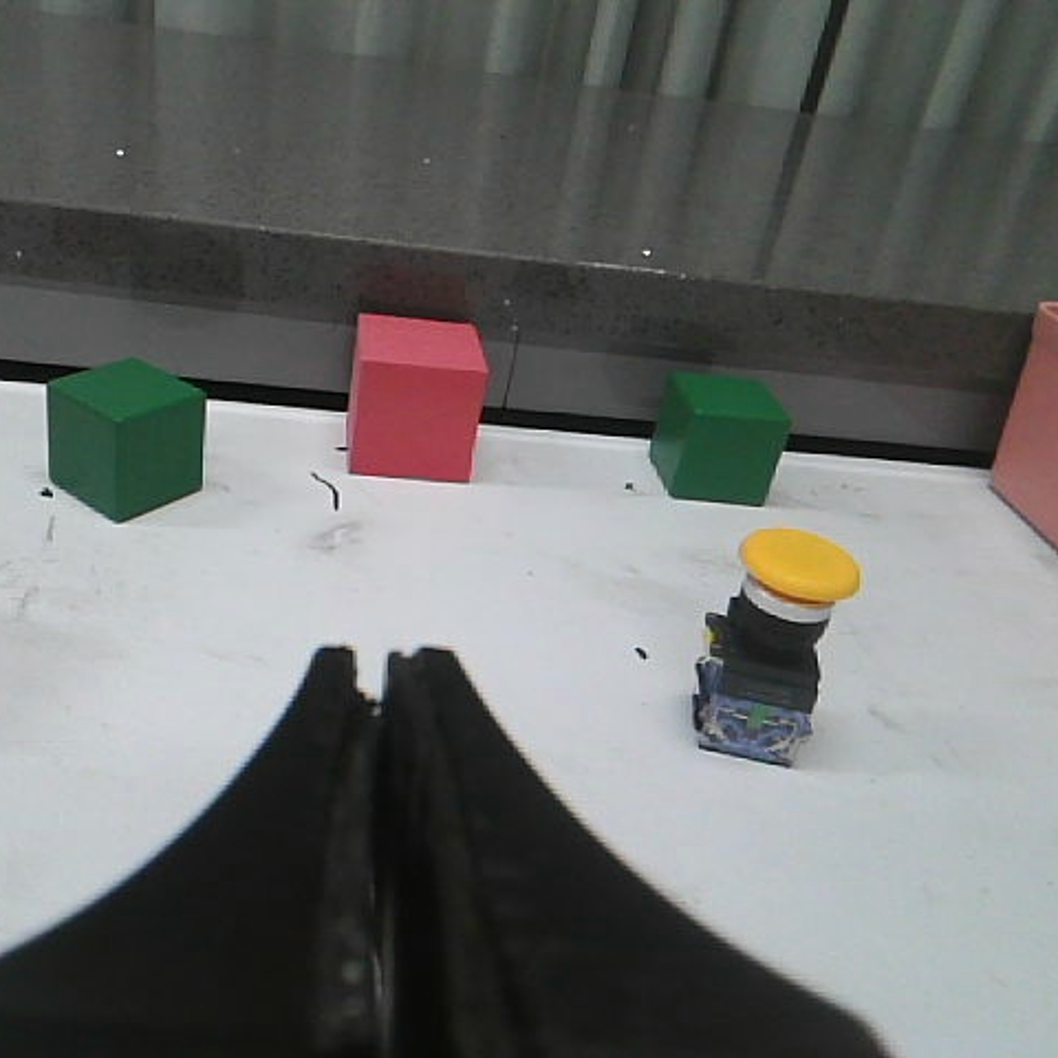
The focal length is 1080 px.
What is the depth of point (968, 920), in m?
0.325
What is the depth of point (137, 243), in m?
0.533
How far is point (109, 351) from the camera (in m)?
0.565
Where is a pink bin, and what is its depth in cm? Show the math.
Pixel: (1048, 452)
Opposite edges: (1045, 303), (1045, 536)
Size in pixels = 536 - 303 = 233 px
True size ≈ 11.7 cm
Distance from the camera = focal length · true size / size in pixels = 1080 · 11.7 / 233 = 54.2 cm
